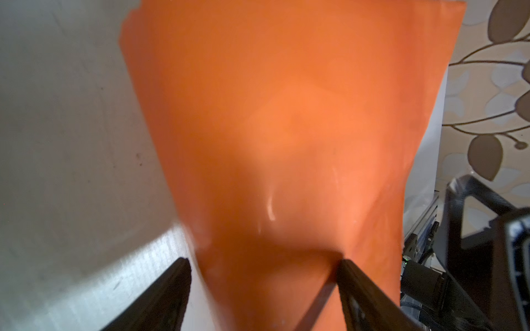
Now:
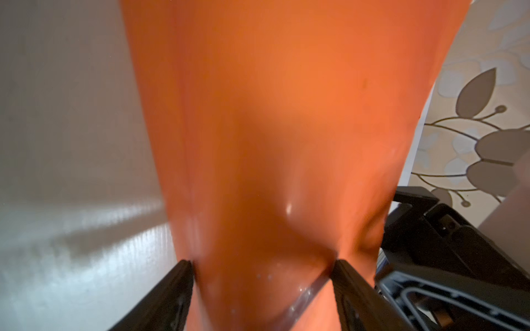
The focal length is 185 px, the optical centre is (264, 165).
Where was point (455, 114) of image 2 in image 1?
[488, 42]
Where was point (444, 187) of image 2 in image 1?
[488, 132]
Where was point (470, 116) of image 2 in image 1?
[509, 38]
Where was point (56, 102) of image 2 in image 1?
out of view
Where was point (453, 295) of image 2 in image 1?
moved
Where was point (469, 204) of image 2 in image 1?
[525, 146]
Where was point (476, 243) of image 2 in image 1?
moved
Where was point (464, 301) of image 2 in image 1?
moved
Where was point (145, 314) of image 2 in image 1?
on the gripper
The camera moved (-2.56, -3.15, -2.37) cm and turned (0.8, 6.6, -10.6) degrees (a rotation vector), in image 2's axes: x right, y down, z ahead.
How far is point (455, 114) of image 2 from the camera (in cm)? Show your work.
Match in image 1: (488, 42)
Lens distortion: small, but non-square pixels can throw off triangulation
Estimated depth: about 50.1 cm
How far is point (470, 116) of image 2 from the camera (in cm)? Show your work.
Match in image 1: (509, 38)
Lens distortion: small, but non-square pixels can throw off triangulation
Estimated depth: about 48.1 cm
